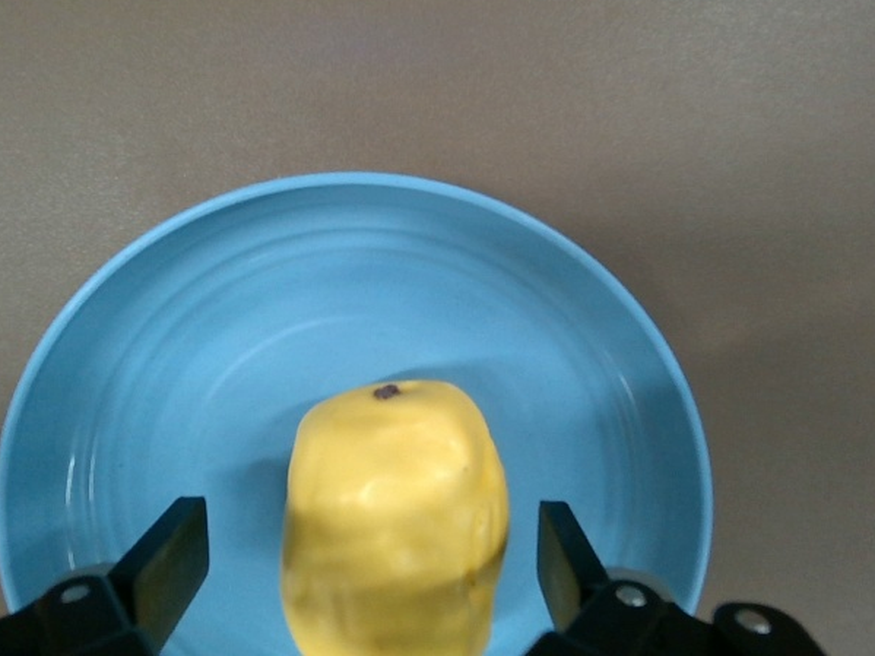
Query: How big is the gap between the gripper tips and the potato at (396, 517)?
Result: approx 3 cm
